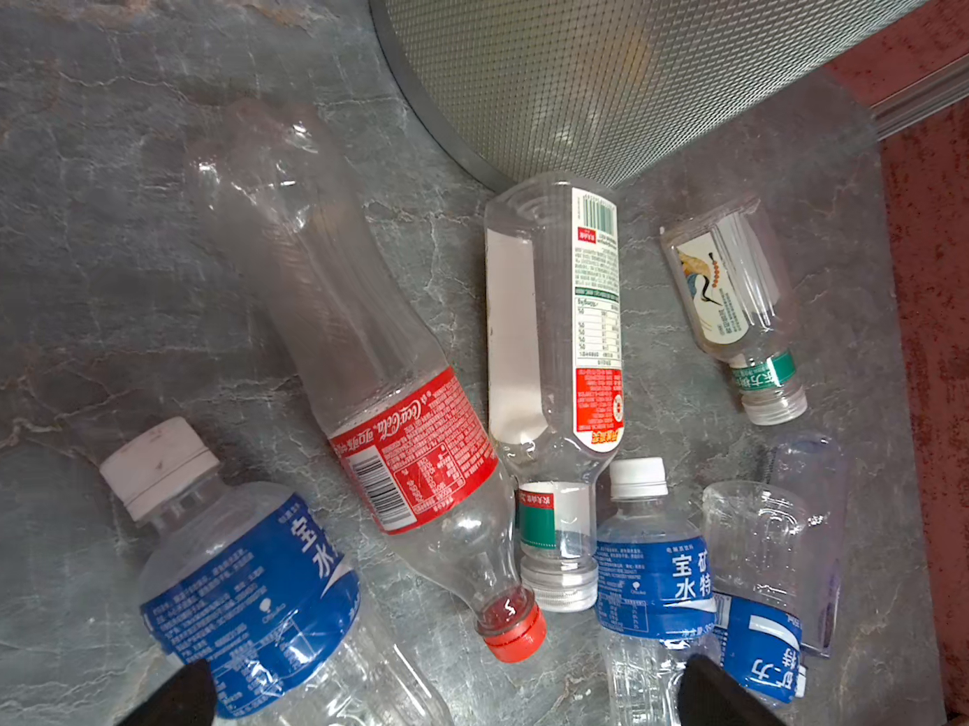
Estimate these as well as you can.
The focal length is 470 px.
The fingertips would draw even with the red-labelled bottle at <411, 456> after a forward move of 9.8 centimetres.
The approach-axis offset between the TCP and the blue-labelled bottle at <253, 587> is 4.9 centimetres.
The side of the gripper that the red-labelled bottle at <411, 456> is on is the left.
To be in line with the blue-labelled bottle at <253, 587>, the fingertips should slide 5.9 centimetres left.
